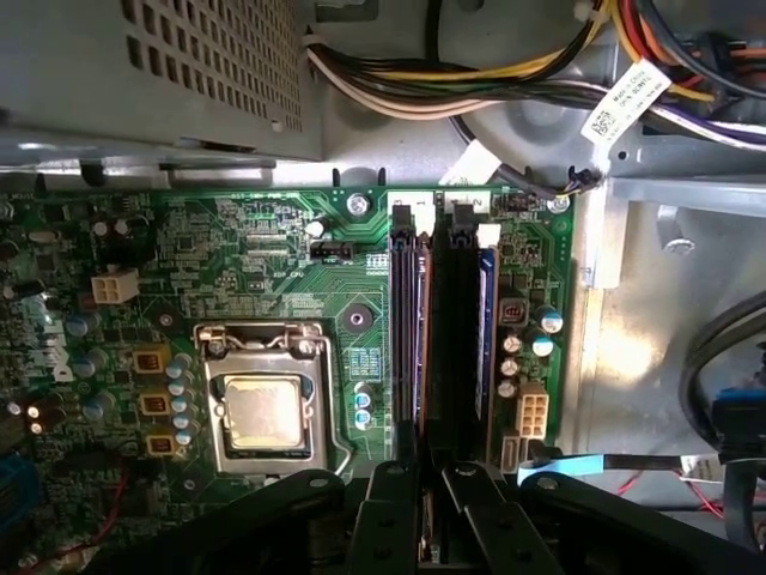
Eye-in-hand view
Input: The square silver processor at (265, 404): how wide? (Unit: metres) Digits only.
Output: 0.031
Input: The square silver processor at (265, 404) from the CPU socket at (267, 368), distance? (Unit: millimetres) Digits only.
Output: 15
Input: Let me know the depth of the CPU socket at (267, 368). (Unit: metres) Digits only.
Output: 0.184
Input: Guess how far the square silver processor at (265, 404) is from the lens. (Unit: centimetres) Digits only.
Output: 18.8
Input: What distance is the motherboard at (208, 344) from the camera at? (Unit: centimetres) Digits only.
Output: 18.5
